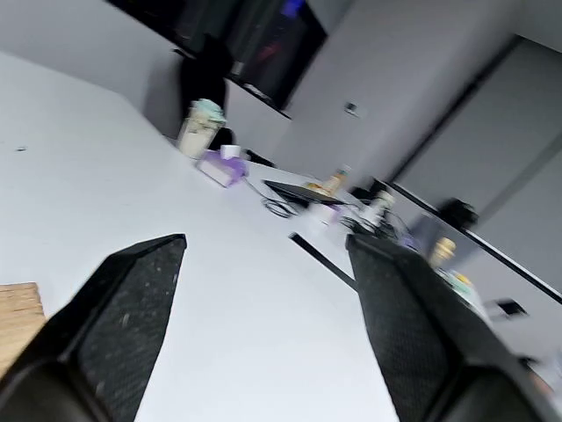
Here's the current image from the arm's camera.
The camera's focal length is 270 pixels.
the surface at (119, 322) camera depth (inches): 2.4
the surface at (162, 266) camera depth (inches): 3.3
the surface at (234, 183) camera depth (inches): 29.8
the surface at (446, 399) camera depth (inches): 2.1
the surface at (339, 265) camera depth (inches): 26.7
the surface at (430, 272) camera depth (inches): 2.7
